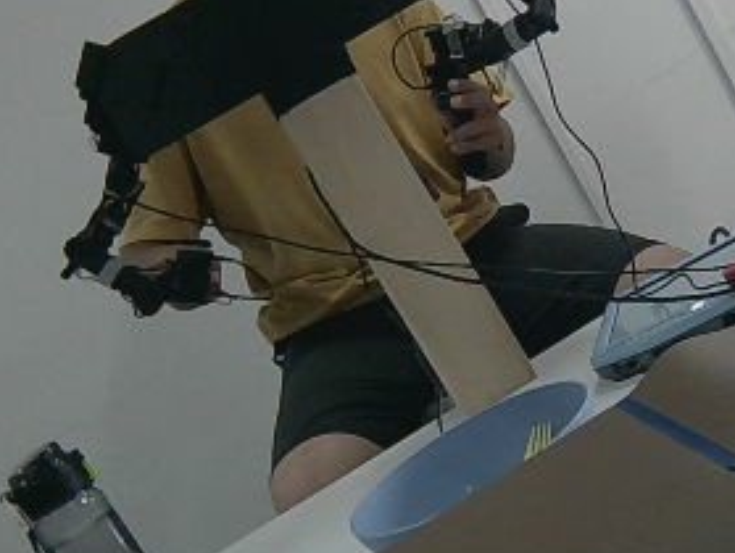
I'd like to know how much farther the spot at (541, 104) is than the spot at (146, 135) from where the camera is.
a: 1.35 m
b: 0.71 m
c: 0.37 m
a
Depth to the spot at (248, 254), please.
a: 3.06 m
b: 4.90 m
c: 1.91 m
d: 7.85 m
c
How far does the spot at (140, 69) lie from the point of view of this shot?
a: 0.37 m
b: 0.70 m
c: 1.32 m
c
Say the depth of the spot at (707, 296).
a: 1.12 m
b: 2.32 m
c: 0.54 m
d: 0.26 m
a
